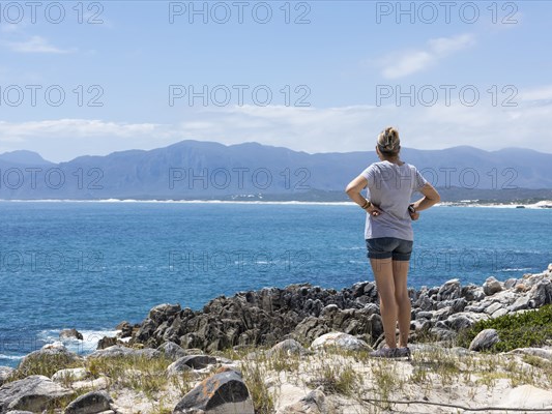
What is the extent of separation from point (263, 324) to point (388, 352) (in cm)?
1397

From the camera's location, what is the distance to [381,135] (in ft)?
27.1

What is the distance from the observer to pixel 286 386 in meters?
7.23

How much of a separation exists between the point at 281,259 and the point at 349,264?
343 inches

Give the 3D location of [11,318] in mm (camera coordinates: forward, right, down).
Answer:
(32385, -13210, 5570)

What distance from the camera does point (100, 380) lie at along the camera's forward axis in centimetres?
783

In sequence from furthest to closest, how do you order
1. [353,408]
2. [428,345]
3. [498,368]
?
[428,345], [498,368], [353,408]

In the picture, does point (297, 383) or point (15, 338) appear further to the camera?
point (15, 338)

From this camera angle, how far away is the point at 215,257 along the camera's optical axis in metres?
68.3

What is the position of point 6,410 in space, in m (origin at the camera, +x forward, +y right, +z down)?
(7.59, -3.16, 2.38)

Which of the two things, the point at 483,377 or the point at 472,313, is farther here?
the point at 472,313

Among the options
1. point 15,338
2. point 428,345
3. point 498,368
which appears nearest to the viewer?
point 498,368

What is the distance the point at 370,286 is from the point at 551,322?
15772mm

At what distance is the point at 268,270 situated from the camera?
175ft

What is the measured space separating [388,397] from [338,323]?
1297cm

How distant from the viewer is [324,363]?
27.4 ft

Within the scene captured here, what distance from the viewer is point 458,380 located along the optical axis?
7.58m

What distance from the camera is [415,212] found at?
28.1 ft

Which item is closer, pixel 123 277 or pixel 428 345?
pixel 428 345

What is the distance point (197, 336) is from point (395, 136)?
45.2ft

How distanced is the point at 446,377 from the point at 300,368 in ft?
5.76

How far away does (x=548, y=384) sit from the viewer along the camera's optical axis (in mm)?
7763

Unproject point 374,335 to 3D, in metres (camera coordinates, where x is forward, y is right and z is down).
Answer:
(18.35, 2.78, 3.64)
